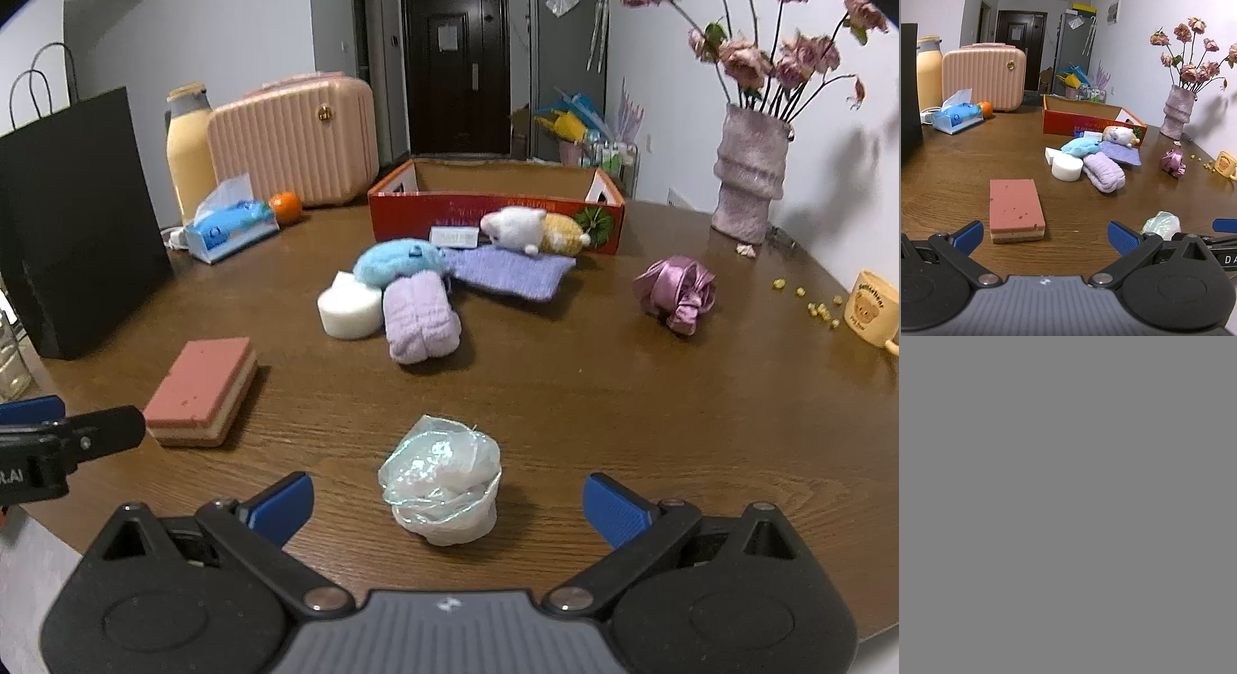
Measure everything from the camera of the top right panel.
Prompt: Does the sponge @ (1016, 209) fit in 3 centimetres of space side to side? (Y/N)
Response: N

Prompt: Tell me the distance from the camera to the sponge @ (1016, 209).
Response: The image puts the sponge @ (1016, 209) at a depth of 25.6 centimetres.

